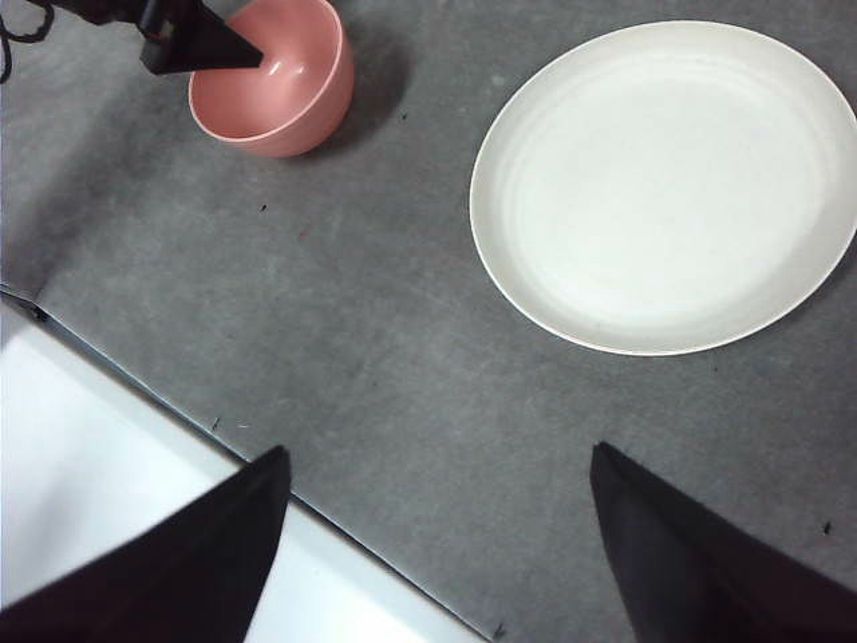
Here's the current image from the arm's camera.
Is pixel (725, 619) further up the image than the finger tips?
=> No.
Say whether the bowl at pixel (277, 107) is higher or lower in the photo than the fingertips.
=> In the photo, the bowl at pixel (277, 107) appears higher than the fingertips.
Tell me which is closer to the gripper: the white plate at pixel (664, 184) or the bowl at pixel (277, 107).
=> My pick is the white plate.
